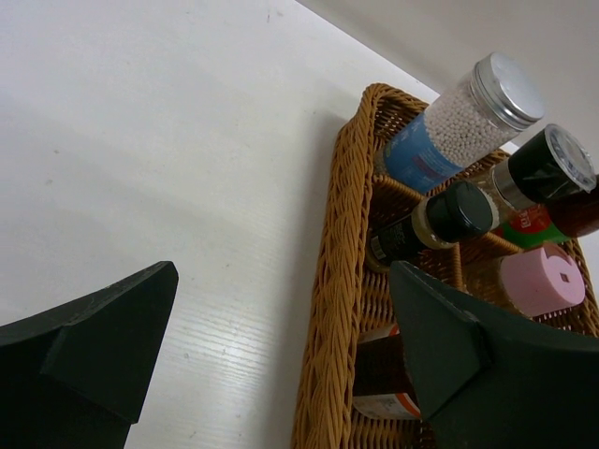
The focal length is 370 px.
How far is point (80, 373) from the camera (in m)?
0.086
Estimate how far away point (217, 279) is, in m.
0.263
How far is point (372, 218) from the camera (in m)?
0.337
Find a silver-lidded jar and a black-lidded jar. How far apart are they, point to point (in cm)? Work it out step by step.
Silver-lidded jar: pixel (496, 102), depth ≈ 24.2 cm
Black-lidded jar: pixel (460, 212), depth ≈ 23.6 cm
Gap in the image plane ≈ 7.9 cm
Depth gap = 24.2 - 23.6 = 0.6 cm
Total distance = √(gap in the image plane² + depth gap²) = √(7.9² + 0.6²) = 7.9 cm
